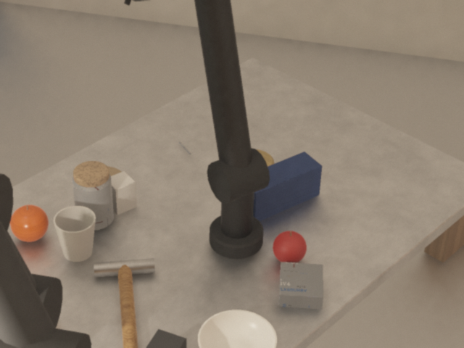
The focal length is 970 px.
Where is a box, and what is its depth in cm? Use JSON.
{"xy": [301, 286], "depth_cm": 172.0}
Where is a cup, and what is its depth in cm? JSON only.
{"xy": [75, 232], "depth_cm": 174.4}
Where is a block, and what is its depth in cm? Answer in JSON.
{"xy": [123, 193], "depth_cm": 188.8}
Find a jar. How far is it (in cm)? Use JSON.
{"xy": [94, 191], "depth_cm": 180.7}
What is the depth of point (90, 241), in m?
1.788
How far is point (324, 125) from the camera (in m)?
2.171
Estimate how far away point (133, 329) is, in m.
1.639
